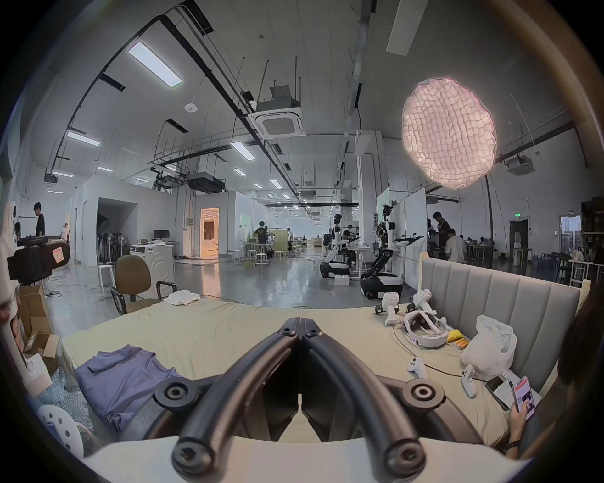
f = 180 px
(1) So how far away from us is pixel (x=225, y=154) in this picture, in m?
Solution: 7.187 meters from the camera.
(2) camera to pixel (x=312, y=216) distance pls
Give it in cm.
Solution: The depth is 792.6 centimeters.
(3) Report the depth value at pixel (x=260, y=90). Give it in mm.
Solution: Estimated at 3708 millimeters.
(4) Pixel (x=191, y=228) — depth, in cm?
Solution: 720.6 centimeters, roughly.
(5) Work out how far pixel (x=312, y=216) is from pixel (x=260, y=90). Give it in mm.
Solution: I'd say 5467 millimeters.
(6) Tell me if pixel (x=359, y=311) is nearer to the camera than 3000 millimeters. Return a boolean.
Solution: true
